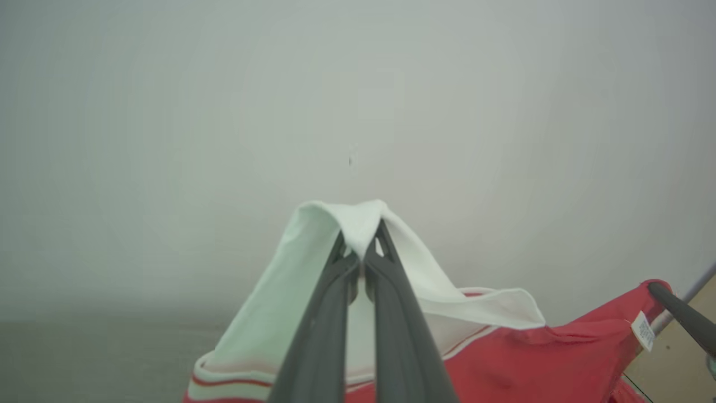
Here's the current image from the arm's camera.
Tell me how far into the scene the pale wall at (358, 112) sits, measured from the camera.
about 40.3 centimeters

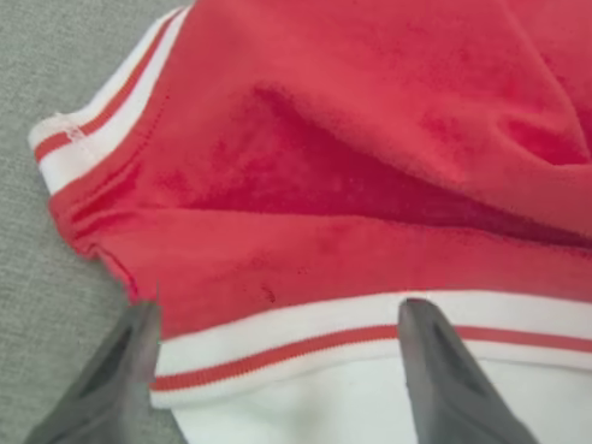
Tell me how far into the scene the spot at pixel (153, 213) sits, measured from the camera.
about 15.3 centimeters

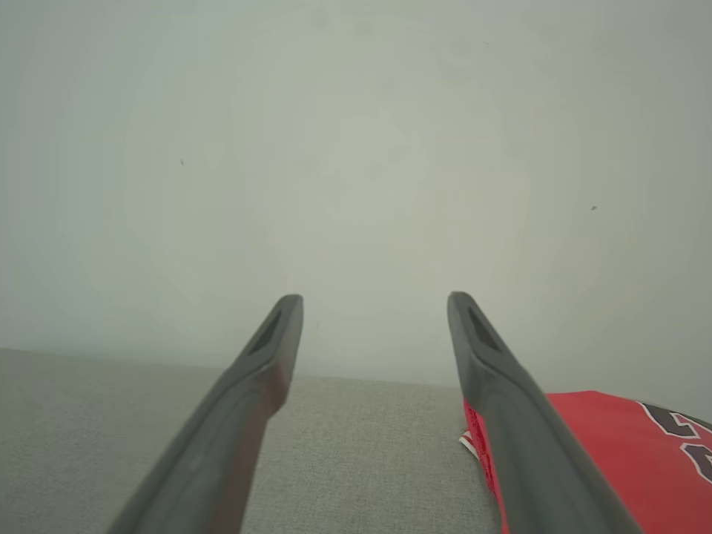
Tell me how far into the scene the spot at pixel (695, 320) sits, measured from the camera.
about 47.3 centimeters

